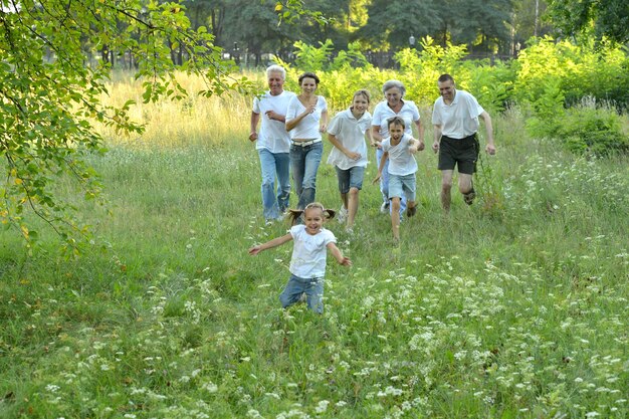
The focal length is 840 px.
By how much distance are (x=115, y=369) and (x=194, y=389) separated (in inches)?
25.4

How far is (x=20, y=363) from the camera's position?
630 centimetres

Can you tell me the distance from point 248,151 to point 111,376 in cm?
1062

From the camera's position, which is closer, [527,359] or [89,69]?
[527,359]

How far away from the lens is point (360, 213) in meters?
11.1

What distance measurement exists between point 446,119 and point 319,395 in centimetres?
575

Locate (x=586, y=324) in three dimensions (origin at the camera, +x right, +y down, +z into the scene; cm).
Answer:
(201, 85, 621)

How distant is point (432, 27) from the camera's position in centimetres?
5878

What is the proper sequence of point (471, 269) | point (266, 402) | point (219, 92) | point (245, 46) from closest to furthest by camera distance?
point (266, 402) < point (219, 92) < point (471, 269) < point (245, 46)

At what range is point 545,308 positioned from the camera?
671 cm

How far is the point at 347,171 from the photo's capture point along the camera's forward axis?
10.3 meters

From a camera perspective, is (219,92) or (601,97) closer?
(219,92)

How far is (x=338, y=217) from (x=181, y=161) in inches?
192

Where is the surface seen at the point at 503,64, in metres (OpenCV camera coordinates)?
(5.85, -4.47, 25.94)

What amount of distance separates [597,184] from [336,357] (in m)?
6.32

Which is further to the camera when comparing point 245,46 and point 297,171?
point 245,46

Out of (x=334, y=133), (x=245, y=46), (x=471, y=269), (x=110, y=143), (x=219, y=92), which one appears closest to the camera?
(x=219, y=92)

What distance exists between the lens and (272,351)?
619cm

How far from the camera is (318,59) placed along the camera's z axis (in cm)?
2275

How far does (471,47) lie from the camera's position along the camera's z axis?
62.7m

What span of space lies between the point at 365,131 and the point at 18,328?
195 inches

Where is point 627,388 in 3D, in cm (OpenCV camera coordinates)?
(200, 114, 536)

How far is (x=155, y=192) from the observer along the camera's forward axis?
41.2 ft
